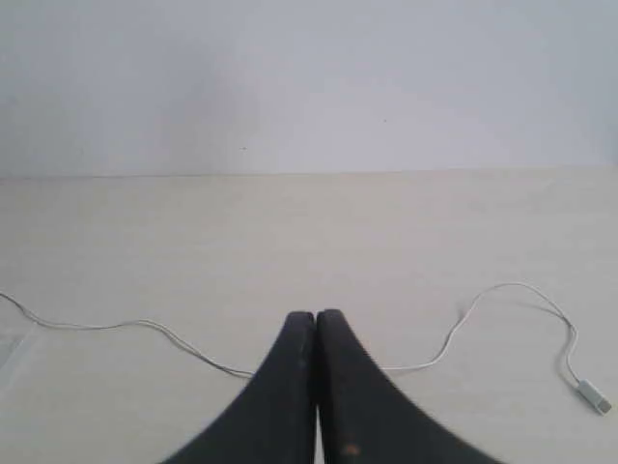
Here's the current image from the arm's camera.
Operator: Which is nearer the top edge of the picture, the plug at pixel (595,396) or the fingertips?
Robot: the fingertips
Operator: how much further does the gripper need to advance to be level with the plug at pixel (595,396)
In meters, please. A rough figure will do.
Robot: approx. 0.17m
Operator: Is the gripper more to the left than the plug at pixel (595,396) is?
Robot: yes
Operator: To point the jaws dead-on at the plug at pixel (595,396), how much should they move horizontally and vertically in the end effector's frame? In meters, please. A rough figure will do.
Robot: right by 0.21m, down by 0.17m
